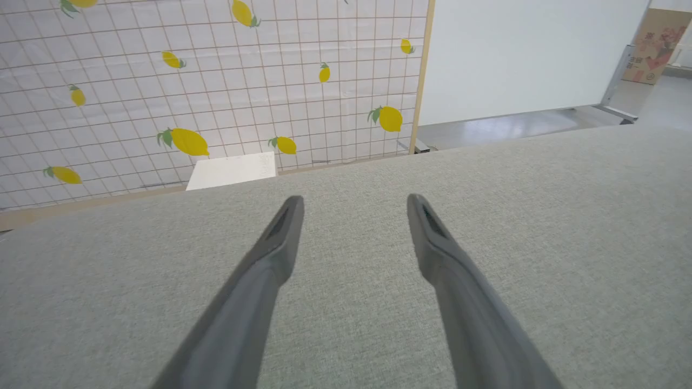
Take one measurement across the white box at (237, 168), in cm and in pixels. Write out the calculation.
Actual size ~ 22.8 cm
Edge pixels: (190, 175), (276, 164)
Apparent size = sqrt((276 - 190)**2 + (175 - 164)**2) = 87 px
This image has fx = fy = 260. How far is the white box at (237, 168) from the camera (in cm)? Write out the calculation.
Depth = focal length * actual size / apparent size = 260 * 22.8 / 87 = 68.1 cm
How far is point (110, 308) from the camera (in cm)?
17.2
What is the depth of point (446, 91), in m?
1.02
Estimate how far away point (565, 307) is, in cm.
16.0
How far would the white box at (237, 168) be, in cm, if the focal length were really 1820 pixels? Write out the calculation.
Depth = focal length * actual size / apparent size = 1820 * 22.8 / 87 = 477.0 cm
